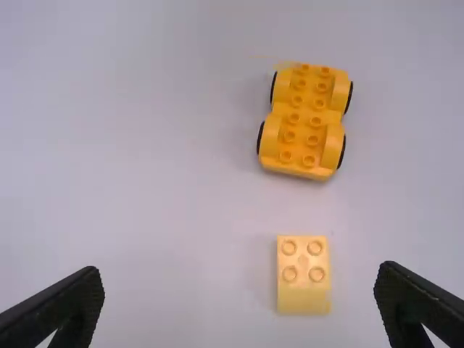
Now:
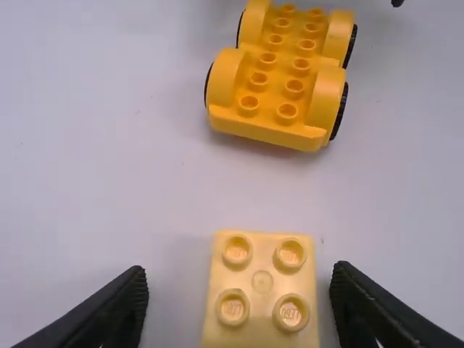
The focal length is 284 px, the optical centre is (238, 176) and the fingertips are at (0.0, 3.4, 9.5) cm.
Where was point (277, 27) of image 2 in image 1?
[298, 87]
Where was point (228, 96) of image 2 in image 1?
[273, 151]
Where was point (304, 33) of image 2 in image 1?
[316, 92]
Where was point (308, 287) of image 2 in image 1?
[324, 262]
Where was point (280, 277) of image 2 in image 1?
[311, 258]
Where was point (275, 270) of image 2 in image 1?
[309, 255]
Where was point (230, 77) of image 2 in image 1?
[274, 139]
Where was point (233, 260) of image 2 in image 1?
[288, 251]
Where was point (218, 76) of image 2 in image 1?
[267, 138]
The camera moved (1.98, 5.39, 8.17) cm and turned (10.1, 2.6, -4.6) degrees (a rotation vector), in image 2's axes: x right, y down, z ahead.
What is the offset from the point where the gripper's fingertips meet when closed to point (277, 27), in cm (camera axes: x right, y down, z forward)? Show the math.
In image 1: (298, 87)
Lens distortion: small
Without the rotation = (298, 87) rotated by (-10.1, -2.6, 4.6) degrees = (287, 144)
Disparity in y = 144 - 27 = 117 px
Pixels from centre = 144 - 176 = -32 px
Depth = (focal length * move down - pixels from centre * move ahead) / disparity = (284 * 5.39 - (-32) * 8.17) / 117 = (1530.76 - (-261.44)) / 117 = 1792.2 / 117 = 15.3 cm
Right of the camera = (x - centre x) * depth / focal length = (277 - 238) * 15.3 / 284 = 2.1 cm
Down from the camera = (y - centre y) * depth / focal length = (27 - 176) * 15.3 / 284 = -8.0 cm
From the fingertips = (right, down, depth) - fingertips = (2.1, -8.0, 15.3) - (0.0, 3.4, 9.5) = (2.1, -11.4, 5.8) cm
If I closed now, would that point be between the fingertips? no
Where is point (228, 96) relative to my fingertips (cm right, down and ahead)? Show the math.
In image 1: (273, 151)
Lens distortion: small
Without the rotation = (273, 151) rotated by (-10.1, -2.6, 4.6) degrees = (260, 204)
Disparity in y = 204 - 96 = 108 px
Pixels from centre = 204 - 176 = 28 px
Depth = (focal length * move down - pixels from centre * move ahead) / disparity = (284 * 5.39 - 28 * 8.17) / 108 = (1530.76 - 228.76) / 108 = 1302 / 108 = 12.1 cm
Right of the camera = (x - centre x) * depth / focal length = (228 - 238) * 12.1 / 284 = -0.4 cm
Down from the camera = (y - centre y) * depth / focal length = (96 - 176) * 12.1 / 284 = -3.4 cm
From the fingertips = (right, down, depth) - fingertips = (-0.4, -3.4, 12.1) - (0.0, 3.4, 9.5) = (-0.4, -6.8, 2.6) cm
If I closed now, would that point be between the fingertips? no
